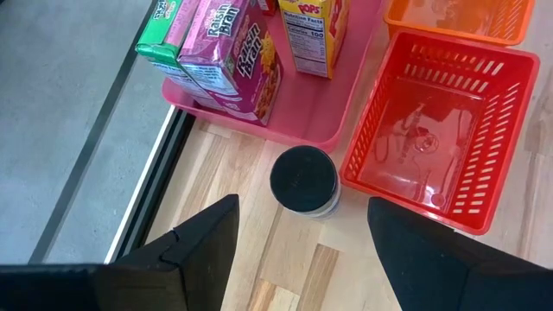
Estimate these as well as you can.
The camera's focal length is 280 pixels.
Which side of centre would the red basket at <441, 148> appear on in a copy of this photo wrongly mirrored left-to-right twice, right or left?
right
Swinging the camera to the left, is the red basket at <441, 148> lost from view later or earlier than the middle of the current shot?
earlier
